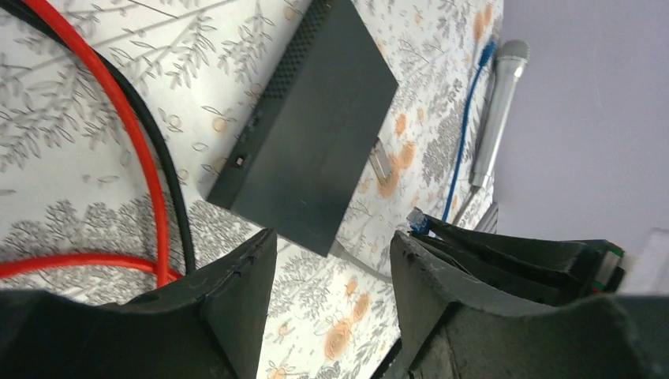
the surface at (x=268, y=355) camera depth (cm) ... 26.4
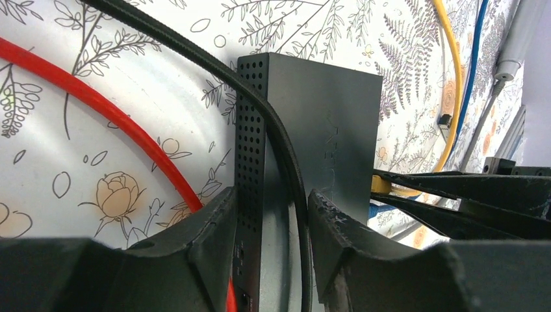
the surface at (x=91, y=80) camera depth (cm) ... 10.3
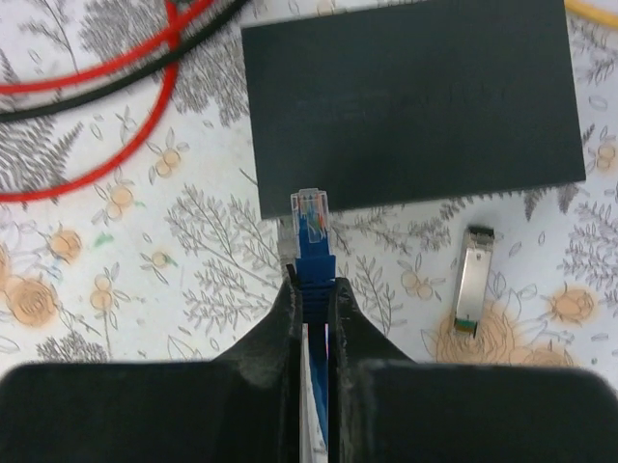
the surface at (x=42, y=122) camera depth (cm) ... 24.8
